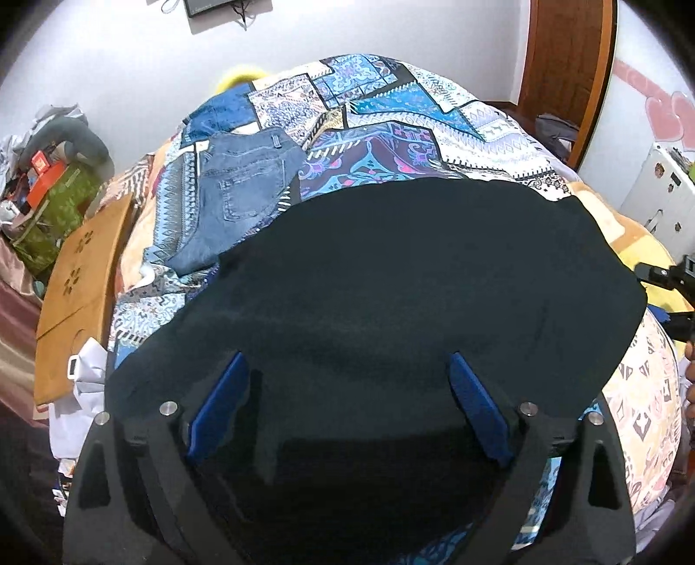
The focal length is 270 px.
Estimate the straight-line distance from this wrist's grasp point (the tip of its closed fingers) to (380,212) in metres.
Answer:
0.10

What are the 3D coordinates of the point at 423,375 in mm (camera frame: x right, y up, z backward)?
(34, -43, -112)

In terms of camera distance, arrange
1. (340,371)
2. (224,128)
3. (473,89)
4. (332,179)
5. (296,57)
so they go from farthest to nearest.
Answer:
1. (473,89)
2. (296,57)
3. (224,128)
4. (332,179)
5. (340,371)

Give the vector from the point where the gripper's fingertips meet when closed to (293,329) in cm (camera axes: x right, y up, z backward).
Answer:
(-2.9, 0.8, -1.2)

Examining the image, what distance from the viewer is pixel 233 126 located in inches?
19.86

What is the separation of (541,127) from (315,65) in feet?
5.36

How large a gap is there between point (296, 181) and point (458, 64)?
1943mm

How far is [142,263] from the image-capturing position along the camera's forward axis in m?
0.30

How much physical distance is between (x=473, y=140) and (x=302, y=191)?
31.6cm

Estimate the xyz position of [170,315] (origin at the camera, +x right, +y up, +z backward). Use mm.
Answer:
(-220, -43, -277)

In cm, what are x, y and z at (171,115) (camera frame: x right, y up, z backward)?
(-94.1, 87.8, -99.0)

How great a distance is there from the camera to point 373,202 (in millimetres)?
189

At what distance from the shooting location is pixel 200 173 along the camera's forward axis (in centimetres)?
42.3

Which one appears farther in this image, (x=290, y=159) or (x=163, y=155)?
(x=163, y=155)

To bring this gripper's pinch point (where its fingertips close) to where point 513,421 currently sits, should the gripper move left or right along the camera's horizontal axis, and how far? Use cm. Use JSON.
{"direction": "right", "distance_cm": 5.1}

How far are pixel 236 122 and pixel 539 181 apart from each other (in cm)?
62.9

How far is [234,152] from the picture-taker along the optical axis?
0.44 meters

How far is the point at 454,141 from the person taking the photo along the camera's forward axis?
34.2cm

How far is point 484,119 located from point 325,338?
0.53 m

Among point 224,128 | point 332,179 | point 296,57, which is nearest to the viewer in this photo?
point 332,179

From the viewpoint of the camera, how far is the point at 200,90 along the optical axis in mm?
964

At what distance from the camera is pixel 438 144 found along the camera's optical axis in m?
0.33

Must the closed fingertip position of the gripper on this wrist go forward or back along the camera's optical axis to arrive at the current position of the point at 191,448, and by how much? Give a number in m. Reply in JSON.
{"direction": "back", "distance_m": 0.076}

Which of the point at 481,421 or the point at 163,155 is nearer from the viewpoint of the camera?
the point at 481,421

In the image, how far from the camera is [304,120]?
52.0 cm

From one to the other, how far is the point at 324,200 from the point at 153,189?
500mm

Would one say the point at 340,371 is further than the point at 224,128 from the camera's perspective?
No
